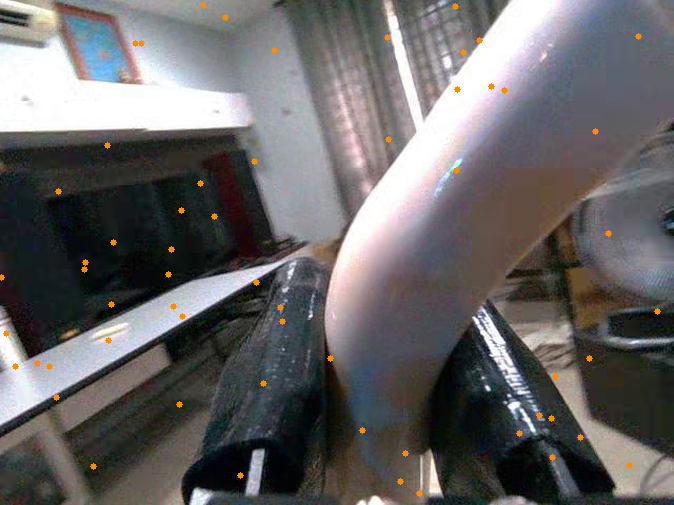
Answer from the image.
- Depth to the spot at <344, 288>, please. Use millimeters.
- about 62 millimetres
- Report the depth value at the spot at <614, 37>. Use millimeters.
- about 72 millimetres
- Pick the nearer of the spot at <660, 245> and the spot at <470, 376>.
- the spot at <470, 376>
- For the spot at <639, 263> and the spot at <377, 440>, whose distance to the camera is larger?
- the spot at <639, 263>
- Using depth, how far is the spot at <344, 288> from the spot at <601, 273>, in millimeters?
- about 1156 millimetres
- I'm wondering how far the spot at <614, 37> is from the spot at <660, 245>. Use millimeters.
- about 1136 millimetres
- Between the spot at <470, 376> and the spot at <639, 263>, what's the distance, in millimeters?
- about 1153 millimetres
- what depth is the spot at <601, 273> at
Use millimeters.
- about 1021 millimetres
